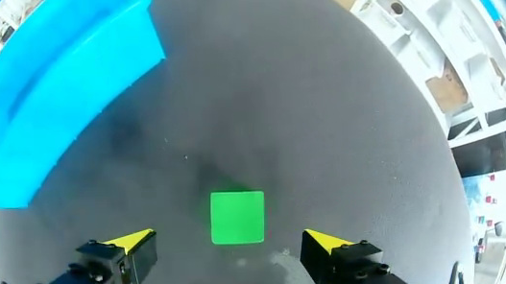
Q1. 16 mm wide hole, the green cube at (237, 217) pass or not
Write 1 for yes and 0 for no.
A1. 0

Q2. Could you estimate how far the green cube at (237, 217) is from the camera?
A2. The camera is 4.2 in from the green cube at (237, 217).

